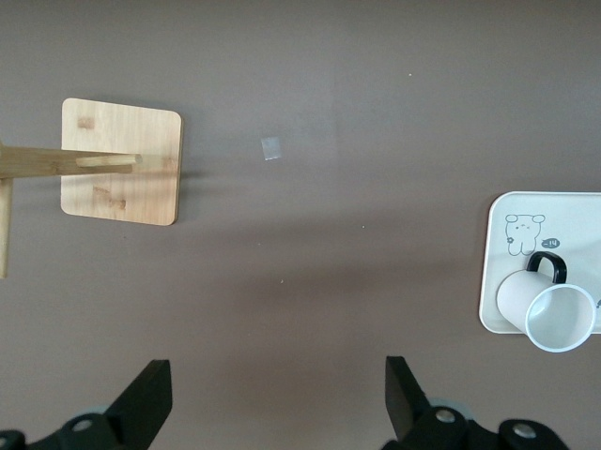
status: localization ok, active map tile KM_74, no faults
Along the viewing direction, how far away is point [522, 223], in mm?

Roughly 538 millimetres

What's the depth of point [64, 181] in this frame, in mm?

Roughly 508 millimetres

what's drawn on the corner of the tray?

a simple outline of a cartoon animal

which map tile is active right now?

the active map tile is KM_74.

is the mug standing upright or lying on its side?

it looks tipped over on its side, with its open end facing away from the handle's top.

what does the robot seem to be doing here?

it looks like it's getting ready to move the mug, maybe over to the wooden stand.

